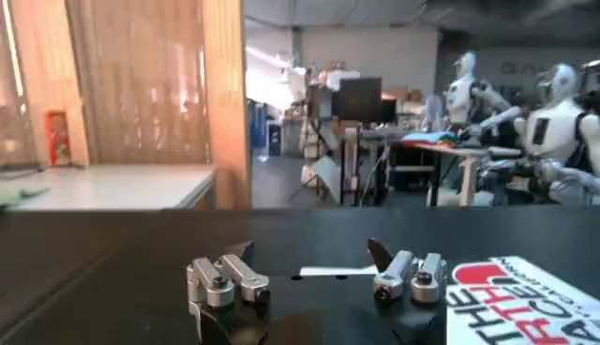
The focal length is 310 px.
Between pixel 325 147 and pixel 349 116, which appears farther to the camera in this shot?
pixel 325 147

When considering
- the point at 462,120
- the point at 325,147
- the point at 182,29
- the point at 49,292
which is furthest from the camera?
the point at 325,147

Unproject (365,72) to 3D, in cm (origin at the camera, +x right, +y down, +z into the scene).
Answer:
(147.9, -218.7, 675.1)

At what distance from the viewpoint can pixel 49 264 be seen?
43.7 cm

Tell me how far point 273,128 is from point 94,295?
682.4 centimetres

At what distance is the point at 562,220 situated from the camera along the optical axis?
60.4 centimetres

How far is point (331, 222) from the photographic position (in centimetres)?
60.3

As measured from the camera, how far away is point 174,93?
54.03 inches

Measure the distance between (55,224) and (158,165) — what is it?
65.3cm

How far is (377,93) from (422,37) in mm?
5243

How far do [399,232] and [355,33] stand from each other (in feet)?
22.341

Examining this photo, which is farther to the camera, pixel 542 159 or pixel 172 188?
pixel 542 159

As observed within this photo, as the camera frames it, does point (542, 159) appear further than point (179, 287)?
Yes

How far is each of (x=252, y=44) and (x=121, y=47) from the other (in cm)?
590.2

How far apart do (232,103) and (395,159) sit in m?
3.657

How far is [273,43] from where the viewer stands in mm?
6677

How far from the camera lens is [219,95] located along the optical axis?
4.013ft

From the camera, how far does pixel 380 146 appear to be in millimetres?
2458

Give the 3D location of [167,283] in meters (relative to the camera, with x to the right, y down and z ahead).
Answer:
(-0.166, 0.141, 0.392)

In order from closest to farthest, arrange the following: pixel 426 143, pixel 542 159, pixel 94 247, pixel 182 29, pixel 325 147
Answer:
pixel 94 247, pixel 182 29, pixel 542 159, pixel 426 143, pixel 325 147

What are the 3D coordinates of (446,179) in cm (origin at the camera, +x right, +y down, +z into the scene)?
(160.1, 7.2, 330.9)

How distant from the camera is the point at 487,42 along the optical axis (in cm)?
623.5

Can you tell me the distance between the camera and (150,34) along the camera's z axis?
129.3cm
